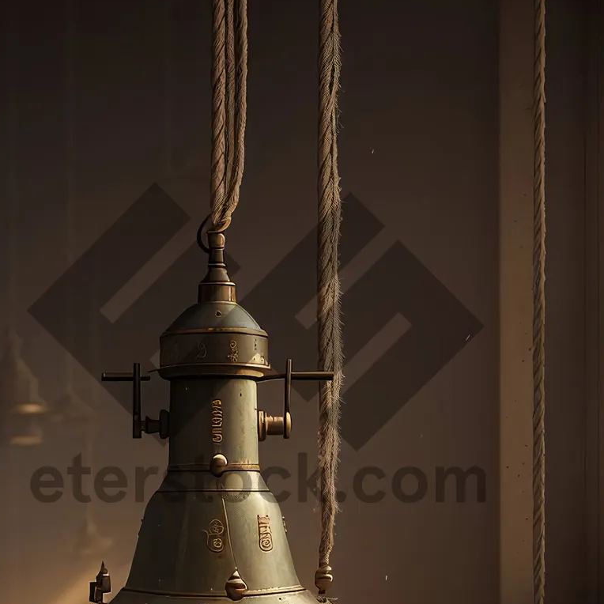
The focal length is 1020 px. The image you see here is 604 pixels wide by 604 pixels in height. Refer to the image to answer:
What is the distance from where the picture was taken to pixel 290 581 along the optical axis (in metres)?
1.05

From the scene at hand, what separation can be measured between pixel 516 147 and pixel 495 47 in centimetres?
18

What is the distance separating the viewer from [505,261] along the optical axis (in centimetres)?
182

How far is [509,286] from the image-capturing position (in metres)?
1.81

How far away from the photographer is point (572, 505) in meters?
1.77

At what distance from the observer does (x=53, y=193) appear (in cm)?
180

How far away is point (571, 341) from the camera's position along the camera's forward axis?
1.80 metres

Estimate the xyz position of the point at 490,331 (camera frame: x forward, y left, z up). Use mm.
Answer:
(1806, -331, -53)

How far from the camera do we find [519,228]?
5.98ft

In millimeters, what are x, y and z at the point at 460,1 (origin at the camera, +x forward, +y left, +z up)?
(1853, -283, 537)

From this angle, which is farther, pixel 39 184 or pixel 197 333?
pixel 39 184

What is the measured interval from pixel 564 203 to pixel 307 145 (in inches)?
18.3

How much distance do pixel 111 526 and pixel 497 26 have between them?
1.11 metres

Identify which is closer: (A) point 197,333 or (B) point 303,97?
(A) point 197,333

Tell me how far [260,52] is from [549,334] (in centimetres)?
71

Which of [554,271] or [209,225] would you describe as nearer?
[209,225]

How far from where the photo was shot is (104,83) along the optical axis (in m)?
1.82

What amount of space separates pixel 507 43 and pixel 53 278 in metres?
0.91

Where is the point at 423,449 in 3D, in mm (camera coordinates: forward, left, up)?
(1778, -211, -257)

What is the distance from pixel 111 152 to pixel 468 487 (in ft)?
2.83

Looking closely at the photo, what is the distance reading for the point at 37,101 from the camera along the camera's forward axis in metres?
1.81
